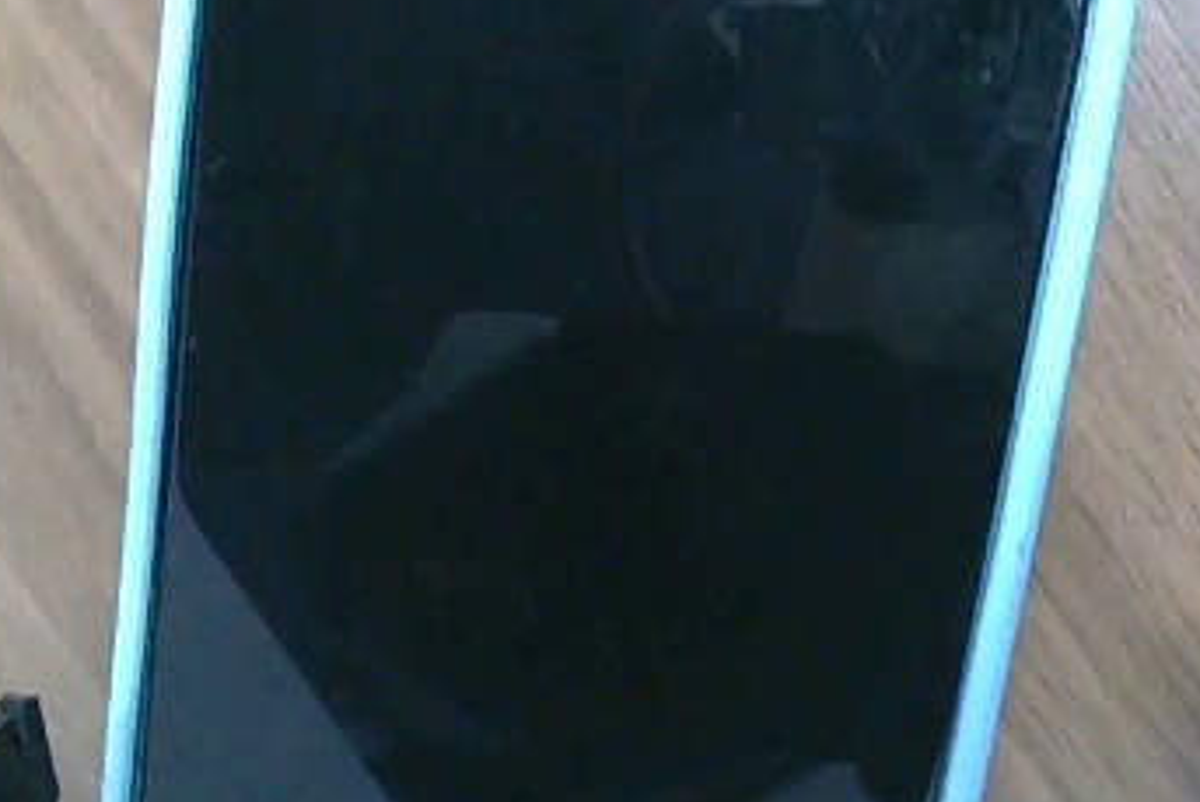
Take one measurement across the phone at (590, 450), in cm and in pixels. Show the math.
Physical span ≈ 7.7 cm
Edge pixels: (138, 408), (1043, 494)
Apparent span = √((1043 - 138)² + (494 - 408)²) = 909 px
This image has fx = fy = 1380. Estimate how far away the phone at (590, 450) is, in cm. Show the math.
Depth = focal length × physical span / apparent span = 1380 × 7.7 / 909 = 11.7 cm
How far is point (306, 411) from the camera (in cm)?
11.8
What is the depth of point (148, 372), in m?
0.119
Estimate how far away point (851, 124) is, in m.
0.108
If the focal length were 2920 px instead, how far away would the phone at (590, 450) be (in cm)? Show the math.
Depth = focal length × physical span / apparent span = 2920 × 7.7 / 909 = 24.7 cm
